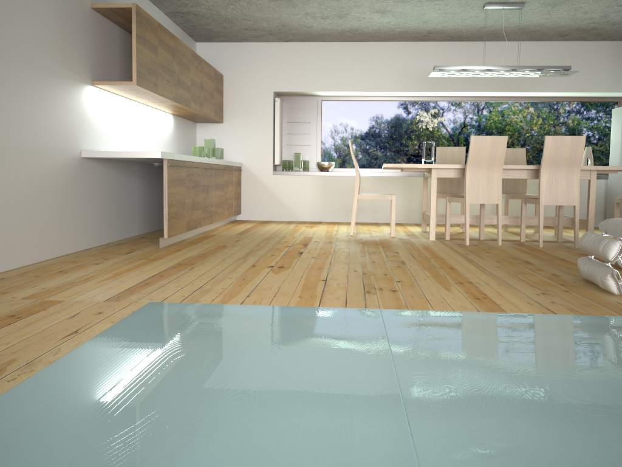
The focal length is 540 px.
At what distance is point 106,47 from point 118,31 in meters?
0.31

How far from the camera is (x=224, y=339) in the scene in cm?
202

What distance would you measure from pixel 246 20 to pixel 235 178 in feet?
6.51

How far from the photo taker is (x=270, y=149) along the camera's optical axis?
7479 millimetres

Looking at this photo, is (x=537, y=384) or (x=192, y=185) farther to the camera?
(x=192, y=185)

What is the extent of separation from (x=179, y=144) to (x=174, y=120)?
0.34 meters

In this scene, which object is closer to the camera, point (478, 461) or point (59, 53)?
point (478, 461)

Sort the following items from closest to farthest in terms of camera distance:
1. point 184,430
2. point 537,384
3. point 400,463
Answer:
point 400,463 < point 184,430 < point 537,384

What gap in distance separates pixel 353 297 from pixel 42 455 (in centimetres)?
180

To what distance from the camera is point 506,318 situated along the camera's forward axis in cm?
239

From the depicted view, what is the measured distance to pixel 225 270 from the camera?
11.5 ft

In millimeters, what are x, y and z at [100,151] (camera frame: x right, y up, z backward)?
(-1675, 521, -4284)

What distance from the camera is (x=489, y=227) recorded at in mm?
7013

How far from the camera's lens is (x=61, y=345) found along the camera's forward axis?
193 centimetres

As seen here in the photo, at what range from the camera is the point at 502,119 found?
7.65 meters

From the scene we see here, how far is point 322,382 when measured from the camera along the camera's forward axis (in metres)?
1.61

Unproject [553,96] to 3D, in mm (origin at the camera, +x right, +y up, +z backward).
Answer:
(3381, 1683, -7501)

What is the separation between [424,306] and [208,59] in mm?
5862

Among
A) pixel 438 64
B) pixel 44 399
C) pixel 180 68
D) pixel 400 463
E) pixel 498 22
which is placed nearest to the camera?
pixel 400 463

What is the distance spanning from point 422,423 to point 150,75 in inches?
164

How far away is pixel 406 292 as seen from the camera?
9.50 feet

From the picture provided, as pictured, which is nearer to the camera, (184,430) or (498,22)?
(184,430)

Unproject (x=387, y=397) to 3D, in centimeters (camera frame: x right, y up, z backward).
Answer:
(21, -50, -151)
